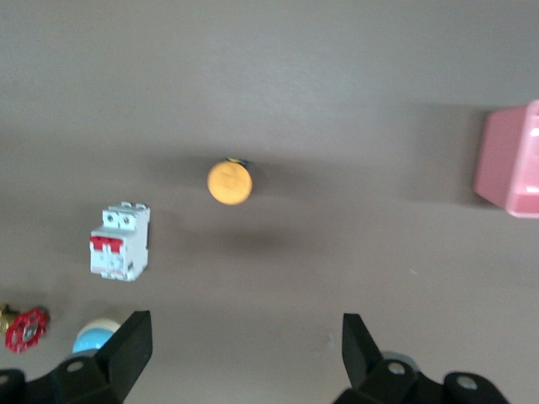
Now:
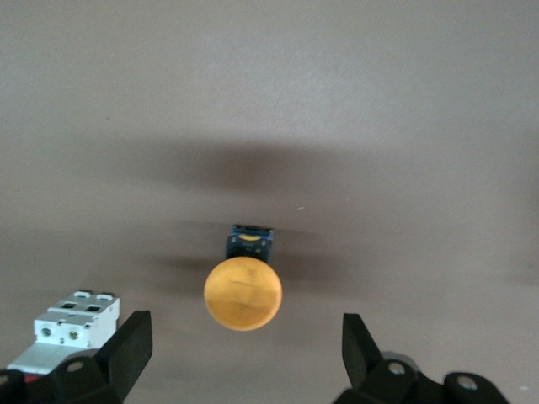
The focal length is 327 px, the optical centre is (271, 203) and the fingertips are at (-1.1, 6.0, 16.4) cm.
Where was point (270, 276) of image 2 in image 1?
[245, 173]
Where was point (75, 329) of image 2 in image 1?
[127, 217]
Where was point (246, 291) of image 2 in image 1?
[231, 180]
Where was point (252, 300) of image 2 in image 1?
[234, 185]
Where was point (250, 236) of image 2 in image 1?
[235, 159]
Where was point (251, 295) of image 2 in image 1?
[234, 182]
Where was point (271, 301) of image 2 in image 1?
[245, 186]
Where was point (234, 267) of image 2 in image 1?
[225, 166]
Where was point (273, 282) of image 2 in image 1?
[246, 176]
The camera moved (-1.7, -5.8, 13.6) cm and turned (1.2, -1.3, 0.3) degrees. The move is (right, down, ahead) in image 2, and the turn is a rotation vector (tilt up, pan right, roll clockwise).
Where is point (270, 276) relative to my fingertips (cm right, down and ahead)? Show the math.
Match in image 1: (245, 173)
Lens distortion: small
With the camera's turn undone = (245, 173) rotated by (-1.2, 1.3, -0.3) degrees = (252, 180)
Parallax in y = 180 - 276 = -96 px
Pixels from centre = 180 - 203 = -23 px
Depth = (focal length * move down - pixels from centre * move ahead) / parallax = (327 * (-5.8) - (-23) * 13.6) / (-96) = (-1896.6 - (-312.8)) / (-96) = -1583.8 / (-96) = 16.5 cm
Right of the camera = (x - centre x) * depth / focal length = (270 - 271) * 16.5 / 327 = -0.1 cm
Down from the camera = (y - centre y) * depth / focal length = (276 - 203) * 16.5 / 327 = 3.7 cm
Offset = (right, down, depth) - fingertips = (-0.1, 3.7, 16.5) - (-1.1, 6.0, 16.4) = (1.0, -2.3, 0.1) cm
Between the fingers? no
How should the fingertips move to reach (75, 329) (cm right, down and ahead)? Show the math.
Match in image 1: (127, 217)
Lens distortion: small
With the camera's turn undone = (127, 217) rotated by (-1.2, 1.3, -0.3) degrees = (136, 224)
Parallax in y = 224 - 329 = -105 px
Pixels from centre = 224 - 203 = 21 px
Depth = (focal length * move down - pixels from centre * move ahead) / parallax = (327 * (-5.8) - 21 * 13.6) / (-105) = (-1896.6 - 285.6) / (-105) = -2182.2 / (-105) = 20.8 cm
Right of the camera ~ -12.6 cm
Down from the camera ~ 8.2 cm
Offset = (right, down, depth) - fingertips = (-12.6, 8.2, 20.8) - (-1.1, 6.0, 16.4) = (-11.5, 2.2, 4.4) cm
Between the fingers? no
